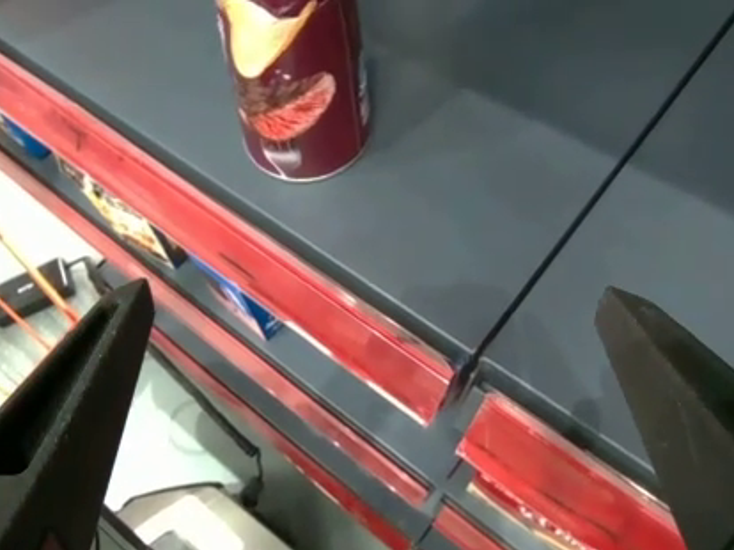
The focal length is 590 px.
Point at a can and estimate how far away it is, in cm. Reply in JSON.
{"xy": [291, 38], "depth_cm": 21.6}
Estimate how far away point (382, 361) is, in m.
0.277
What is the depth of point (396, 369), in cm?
27.5
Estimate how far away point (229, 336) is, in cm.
78.8
